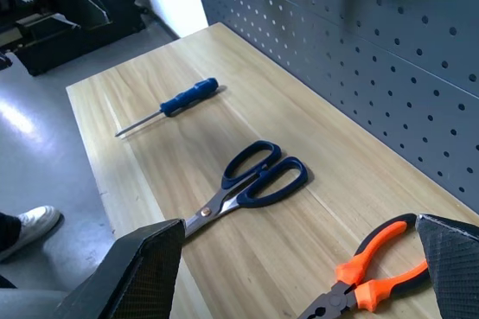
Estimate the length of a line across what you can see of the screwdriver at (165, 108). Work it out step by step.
True size ≈ 15.4 cm
Edges: (115, 135), (217, 82)
Apparent size = sqrt((217 - 115)^2 + (135 - 82)^2) = 115 px
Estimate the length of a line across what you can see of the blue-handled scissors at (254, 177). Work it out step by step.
True size ≈ 11.5 cm
Edges: (194, 213), (292, 156)
Apparent size = sqrt((292 - 194)^2 + (213 - 156)^2) = 113 px
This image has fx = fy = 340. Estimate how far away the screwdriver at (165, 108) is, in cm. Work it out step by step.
Depth = focal length * true size / apparent size = 340 * 15.4 / 115 = 45.5 cm
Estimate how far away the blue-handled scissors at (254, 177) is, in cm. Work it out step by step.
Depth = focal length * true size / apparent size = 340 * 11.5 / 113 = 34.6 cm
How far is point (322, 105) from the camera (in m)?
0.414
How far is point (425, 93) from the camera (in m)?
0.277
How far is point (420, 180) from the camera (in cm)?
32.1
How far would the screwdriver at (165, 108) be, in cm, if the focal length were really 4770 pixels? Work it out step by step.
Depth = focal length * true size / apparent size = 4770 * 15.4 / 115 = 638.8 cm
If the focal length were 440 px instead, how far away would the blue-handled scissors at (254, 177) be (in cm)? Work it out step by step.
Depth = focal length * true size / apparent size = 440 * 11.5 / 113 = 44.8 cm
